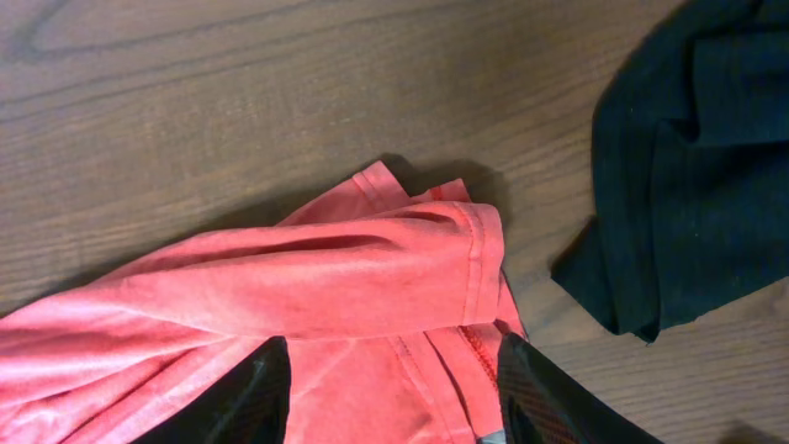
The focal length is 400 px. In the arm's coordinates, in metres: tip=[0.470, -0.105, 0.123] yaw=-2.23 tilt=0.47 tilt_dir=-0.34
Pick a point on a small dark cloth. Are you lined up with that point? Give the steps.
Small dark cloth: at (681, 248)
Spot straight below the gripper: (427, 291)
Gap right in the image ~ 0.122 m
Gap up in the image ~ 0.024 m
Image right, in the arm's axes = (cos(yaw), sin(yaw)) = (cos(-2.23), sin(-2.23)) = (-0.612, -0.790)
Image up, in the arm's axes = (-sin(yaw), cos(yaw)) = (0.790, -0.612)
Move = gap right * image right + gap up * image up = 0.122 * (-0.612, -0.790) + 0.024 * (0.790, -0.612) = (-0.056, -0.111) m
Goal = tip + move = (0.470, -0.105) + (-0.056, -0.111) = (0.414, -0.216) m
Length of the move = sqrt((-0.056)**2 + (-0.111)**2) = 0.124 m
Lined up (within 0.02 m)? 0.124 >= 0.02, so no
